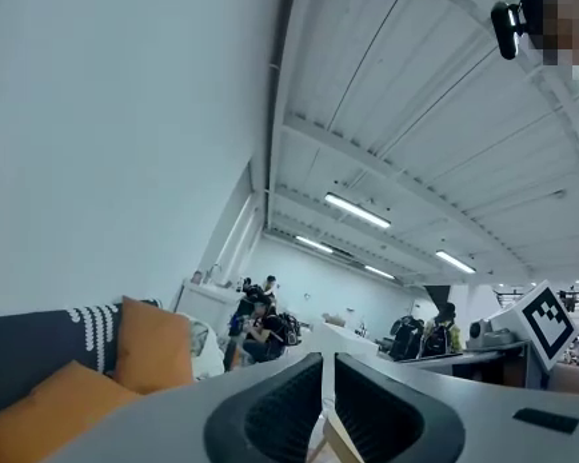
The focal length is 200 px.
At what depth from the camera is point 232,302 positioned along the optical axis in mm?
1840

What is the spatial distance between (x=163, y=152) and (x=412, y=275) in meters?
5.16

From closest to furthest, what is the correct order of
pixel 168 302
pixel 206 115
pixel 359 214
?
pixel 206 115 → pixel 168 302 → pixel 359 214

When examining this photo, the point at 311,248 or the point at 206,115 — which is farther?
the point at 311,248

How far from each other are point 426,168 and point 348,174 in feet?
3.71

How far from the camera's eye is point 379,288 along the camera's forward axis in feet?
15.14

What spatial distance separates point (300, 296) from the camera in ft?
14.83

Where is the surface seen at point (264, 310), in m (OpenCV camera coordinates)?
(-0.337, 0.995, 2.474)

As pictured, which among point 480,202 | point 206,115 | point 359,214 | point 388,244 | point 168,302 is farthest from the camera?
point 388,244

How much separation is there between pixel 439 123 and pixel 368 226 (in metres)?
2.68

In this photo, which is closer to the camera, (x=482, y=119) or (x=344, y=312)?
(x=482, y=119)

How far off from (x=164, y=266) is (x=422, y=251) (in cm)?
486.0

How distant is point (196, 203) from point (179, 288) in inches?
30.88

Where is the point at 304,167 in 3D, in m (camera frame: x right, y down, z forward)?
(0.228, -1.042, 3.235)

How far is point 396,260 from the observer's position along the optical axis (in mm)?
4407

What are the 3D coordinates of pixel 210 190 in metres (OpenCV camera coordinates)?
(-0.675, -0.354, 1.709)

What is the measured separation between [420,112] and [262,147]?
1960 mm

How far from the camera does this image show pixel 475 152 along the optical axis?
151.9cm

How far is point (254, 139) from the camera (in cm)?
224.7

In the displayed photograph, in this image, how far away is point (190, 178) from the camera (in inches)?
51.76

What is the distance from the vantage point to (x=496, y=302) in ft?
9.81

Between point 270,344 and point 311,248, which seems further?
point 311,248

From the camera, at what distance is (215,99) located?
1158mm
